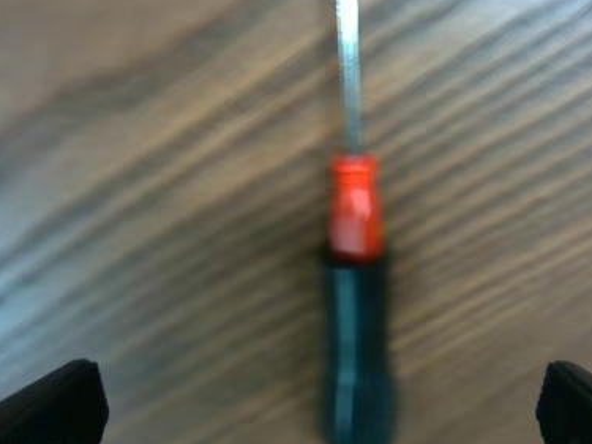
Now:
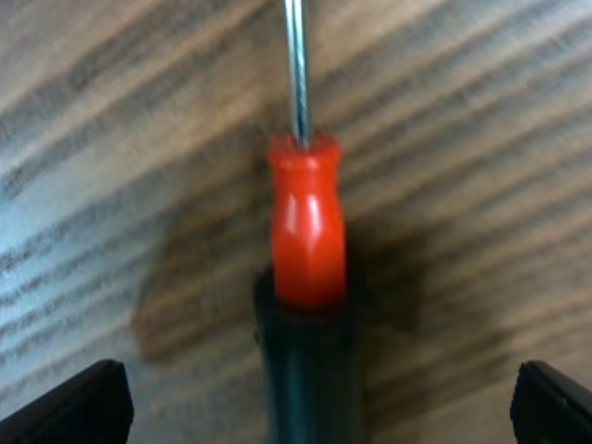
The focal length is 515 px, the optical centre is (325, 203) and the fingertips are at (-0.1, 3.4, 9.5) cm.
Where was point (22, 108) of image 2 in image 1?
[168, 143]
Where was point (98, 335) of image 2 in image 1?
[197, 306]
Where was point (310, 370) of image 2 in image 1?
[362, 291]
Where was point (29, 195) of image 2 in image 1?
[163, 201]
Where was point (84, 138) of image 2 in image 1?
[208, 160]
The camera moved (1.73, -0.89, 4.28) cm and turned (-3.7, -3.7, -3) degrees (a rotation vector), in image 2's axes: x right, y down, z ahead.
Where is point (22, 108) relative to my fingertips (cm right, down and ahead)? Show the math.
In image 1: (168, 143)
Lens distortion: small
Corrected for the turn = (168, 143) rotated by (3.7, 3.7, 3) degrees = (206, 103)
Disparity in x = 206 - 22 = 184 px
Pixels from centre = 206 - 325 = -119 px
Depth = (focal length · move right - pixels from centre · move ahead) / disparity = (515 · 1.73 - (-119) · 4.28) / 184 = (890.95 - (-509.32)) / 184 = 1400.27 / 184 = 7.6 cm
Right of the camera = (x - centre x) · depth / focal length = (22 - 325) · 7.6 / 515 = -4.5 cm
Down from the camera = (y - centre y) · depth / focal length = (108 - 203) · 7.6 / 515 = -1.4 cm
Offset = (right, down, depth) - fingertips = (-4.5, -1.4, 7.6) - (-0.1, 3.4, 9.5) = (-4.4, -4.8, -1.9) cm
If I closed now, would that point be between the fingertips? no
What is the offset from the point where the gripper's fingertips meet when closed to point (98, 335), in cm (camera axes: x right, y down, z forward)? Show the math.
In image 1: (197, 306)
Lens distortion: small
Corrected for the turn = (197, 306) rotated by (3.7, 3.7, 3) degrees = (229, 265)
Disparity in x = 229 - 98 = 131 px
Pixels from centre = 229 - 325 = -96 px
Depth = (focal length · move right - pixels from centre · move ahead) / disparity = (515 · 1.73 - (-96) · 4.28) / 131 = (890.95 - (-410.88)) / 131 = 1301.83 / 131 = 9.9 cm
Right of the camera = (x - centre x) · depth / focal length = (98 - 325) · 9.9 / 515 = -4.4 cm
Down from the camera = (y - centre y) · depth / focal length = (335 - 203) · 9.9 / 515 = 2.5 cm
Offset = (right, down, depth) - fingertips = (-4.4, 2.5, 9.9) - (-0.1, 3.4, 9.5) = (-4.3, -0.9, 0.4) cm
If I closed now, would that point be between the fingertips? maybe
